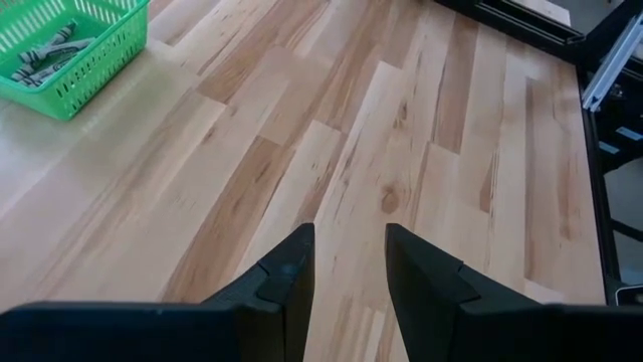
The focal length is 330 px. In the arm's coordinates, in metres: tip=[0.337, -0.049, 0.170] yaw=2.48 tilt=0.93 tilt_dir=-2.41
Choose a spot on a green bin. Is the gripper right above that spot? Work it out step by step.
Green bin: at (47, 18)
Spot straight below the gripper: (285, 324)
Gap right in the picture ~ -0.264 m
Gap up in the picture ~ 0.275 m
Picture right, in the arm's axes = (cos(yaw), sin(yaw)) = (cos(2.48), sin(2.48)) = (-0.789, 0.614)
Picture up, in the arm's axes = (-sin(yaw), cos(yaw)) = (-0.614, -0.789)
Move = gap right * picture right + gap up * picture up = -0.264 * (-0.789, 0.614) + 0.275 * (-0.614, -0.789) = (0.039, -0.379) m
Target = tip + move = (0.337, -0.049) + (0.039, -0.379) = (0.376, -0.428) m
Length of the move = sqrt(0.039**2 + (-0.379)**2) = 0.381 m
Lined up (within 0.02 m)? 0.381 >= 0.02, so no
